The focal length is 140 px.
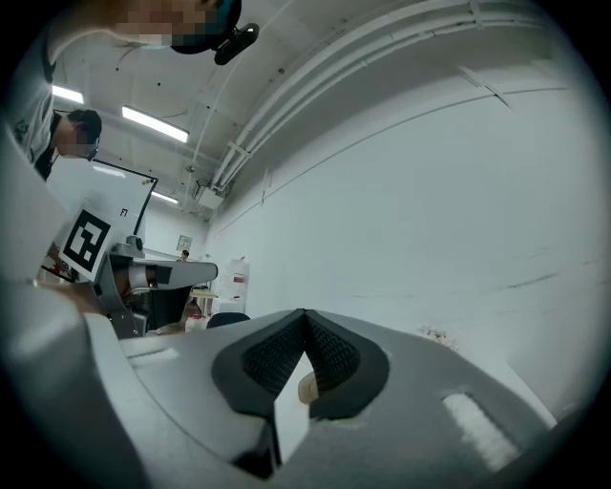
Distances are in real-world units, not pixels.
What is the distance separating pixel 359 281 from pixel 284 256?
0.649 m

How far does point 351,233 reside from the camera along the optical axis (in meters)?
0.799

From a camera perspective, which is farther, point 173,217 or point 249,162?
point 173,217

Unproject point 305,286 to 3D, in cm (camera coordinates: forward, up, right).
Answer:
(93.3, -28.9, 0.1)

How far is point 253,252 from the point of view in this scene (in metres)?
1.580

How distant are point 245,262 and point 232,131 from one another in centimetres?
234.5

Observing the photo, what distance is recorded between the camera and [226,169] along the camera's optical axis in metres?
2.252

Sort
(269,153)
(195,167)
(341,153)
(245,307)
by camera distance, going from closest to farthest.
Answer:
(341,153) → (245,307) → (269,153) → (195,167)

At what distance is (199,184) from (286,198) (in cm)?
257.3

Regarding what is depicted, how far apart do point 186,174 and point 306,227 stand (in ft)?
12.912

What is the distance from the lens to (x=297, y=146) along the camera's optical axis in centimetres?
159.4

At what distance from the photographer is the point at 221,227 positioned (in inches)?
119.29

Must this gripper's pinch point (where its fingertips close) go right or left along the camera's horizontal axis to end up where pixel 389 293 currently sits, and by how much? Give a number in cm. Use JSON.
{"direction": "right", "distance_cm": 38.6}

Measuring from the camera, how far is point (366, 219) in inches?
29.68

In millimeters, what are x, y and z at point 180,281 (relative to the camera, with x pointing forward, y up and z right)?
(124, -42, -134)

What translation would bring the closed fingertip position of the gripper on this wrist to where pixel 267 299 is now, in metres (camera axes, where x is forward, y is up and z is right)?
(1.077, -0.442, -0.322)

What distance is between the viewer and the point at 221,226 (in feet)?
10.288

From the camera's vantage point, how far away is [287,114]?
1212mm

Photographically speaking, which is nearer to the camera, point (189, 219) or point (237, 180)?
point (237, 180)

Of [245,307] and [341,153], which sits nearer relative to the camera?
[341,153]

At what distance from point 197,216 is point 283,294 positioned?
539.4cm

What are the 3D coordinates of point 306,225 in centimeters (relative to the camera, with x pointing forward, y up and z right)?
(107.4, 12.4, 0.9)

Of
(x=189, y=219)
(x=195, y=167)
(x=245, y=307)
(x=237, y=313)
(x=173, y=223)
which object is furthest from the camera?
(x=189, y=219)

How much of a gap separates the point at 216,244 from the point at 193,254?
2.348 meters

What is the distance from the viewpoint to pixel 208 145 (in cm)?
225.2

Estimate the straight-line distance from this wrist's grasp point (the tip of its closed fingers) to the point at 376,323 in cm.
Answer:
66.3

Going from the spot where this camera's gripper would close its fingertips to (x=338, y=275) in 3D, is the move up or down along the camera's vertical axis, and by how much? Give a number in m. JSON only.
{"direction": "down", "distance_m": 0.134}
